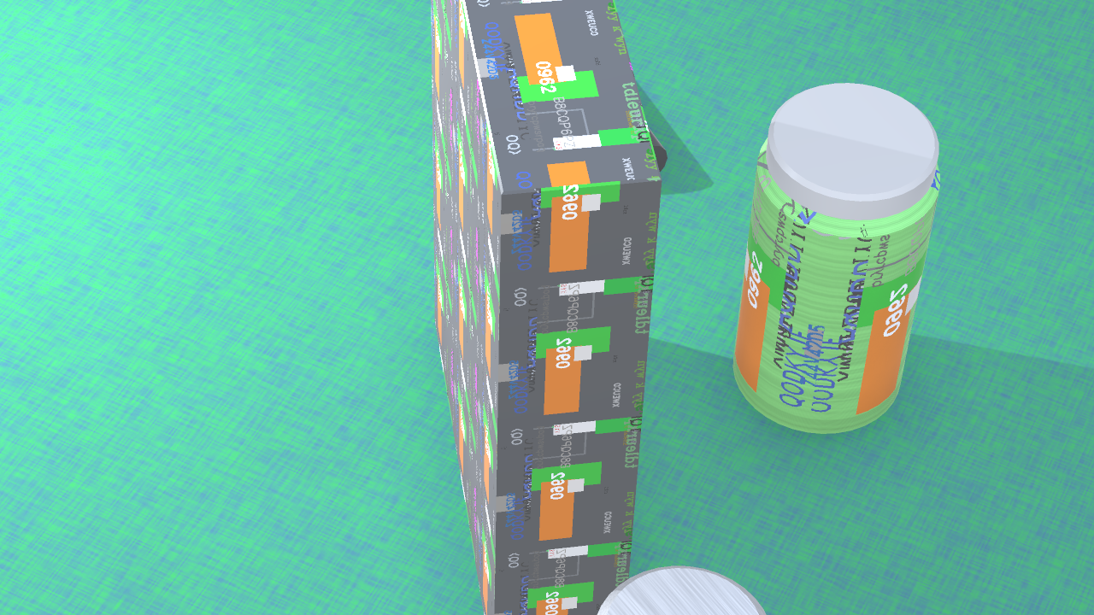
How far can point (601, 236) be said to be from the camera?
84.6 cm

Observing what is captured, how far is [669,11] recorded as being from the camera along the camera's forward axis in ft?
4.32

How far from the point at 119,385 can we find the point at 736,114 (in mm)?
347

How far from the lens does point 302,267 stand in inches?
46.62

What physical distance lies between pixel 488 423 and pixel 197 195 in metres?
0.32

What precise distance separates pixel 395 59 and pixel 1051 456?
1.315ft

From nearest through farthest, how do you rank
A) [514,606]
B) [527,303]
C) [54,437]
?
[527,303] < [514,606] < [54,437]

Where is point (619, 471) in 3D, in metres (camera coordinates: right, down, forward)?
(0.027, 0.062, 0.944)

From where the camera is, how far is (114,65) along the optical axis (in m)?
1.28

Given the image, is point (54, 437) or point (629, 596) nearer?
point (629, 596)

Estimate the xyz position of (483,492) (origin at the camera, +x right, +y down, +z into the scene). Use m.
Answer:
(-0.026, 0.074, 0.997)

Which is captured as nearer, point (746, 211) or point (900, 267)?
point (900, 267)

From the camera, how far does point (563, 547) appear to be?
97.4cm

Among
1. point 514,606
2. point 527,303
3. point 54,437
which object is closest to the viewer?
point 527,303

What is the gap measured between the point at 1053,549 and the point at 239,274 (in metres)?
0.40

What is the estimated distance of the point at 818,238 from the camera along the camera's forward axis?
1026mm

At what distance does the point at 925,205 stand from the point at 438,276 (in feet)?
0.73

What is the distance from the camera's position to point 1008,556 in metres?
1.08

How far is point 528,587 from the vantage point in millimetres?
990

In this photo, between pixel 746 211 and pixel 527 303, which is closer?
pixel 527 303

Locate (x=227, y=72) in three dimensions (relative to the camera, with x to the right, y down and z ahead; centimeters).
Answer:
(-16.4, -12.1, 127.6)

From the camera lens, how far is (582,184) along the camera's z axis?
32.58 inches

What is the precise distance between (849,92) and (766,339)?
116 millimetres
